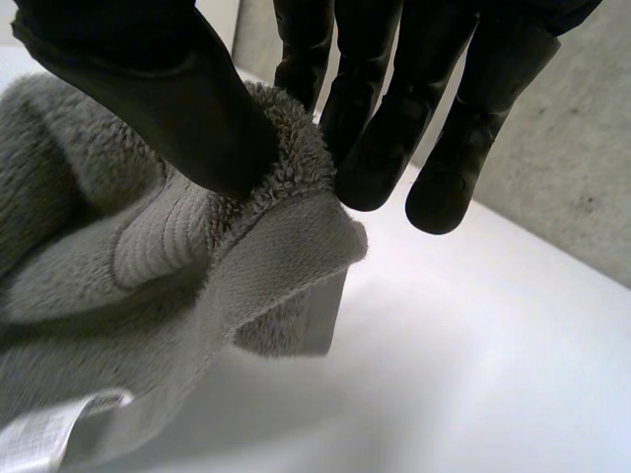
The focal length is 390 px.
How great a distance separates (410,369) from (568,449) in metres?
0.134

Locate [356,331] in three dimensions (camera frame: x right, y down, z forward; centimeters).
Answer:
(3.8, 8.5, 33.5)

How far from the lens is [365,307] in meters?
0.358

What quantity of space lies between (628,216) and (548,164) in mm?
115

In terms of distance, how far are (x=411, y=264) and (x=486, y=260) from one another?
0.365 feet

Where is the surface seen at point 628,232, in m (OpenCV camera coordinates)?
(0.405, -0.001, 0.492)

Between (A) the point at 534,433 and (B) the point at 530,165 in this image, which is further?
(B) the point at 530,165

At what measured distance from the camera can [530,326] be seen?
0.394 metres

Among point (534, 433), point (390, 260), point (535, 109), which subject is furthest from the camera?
point (535, 109)

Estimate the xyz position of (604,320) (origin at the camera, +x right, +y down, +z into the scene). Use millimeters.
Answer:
(329, 98, 432)

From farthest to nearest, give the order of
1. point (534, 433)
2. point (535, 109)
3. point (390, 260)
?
point (535, 109)
point (390, 260)
point (534, 433)

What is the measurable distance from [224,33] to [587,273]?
0.832 m

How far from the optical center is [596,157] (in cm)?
49.7

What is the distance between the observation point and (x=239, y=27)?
88.6 cm

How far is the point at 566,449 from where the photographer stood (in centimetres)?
30.1

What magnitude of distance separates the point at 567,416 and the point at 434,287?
153 millimetres

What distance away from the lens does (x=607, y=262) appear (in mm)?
513

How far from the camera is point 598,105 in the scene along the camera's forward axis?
0.483 meters

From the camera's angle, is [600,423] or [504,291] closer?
[600,423]

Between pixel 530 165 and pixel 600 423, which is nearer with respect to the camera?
pixel 600 423

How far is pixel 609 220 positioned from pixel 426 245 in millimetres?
267

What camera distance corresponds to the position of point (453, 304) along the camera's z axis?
389 mm

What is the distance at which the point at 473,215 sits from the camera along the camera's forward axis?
0.553 m
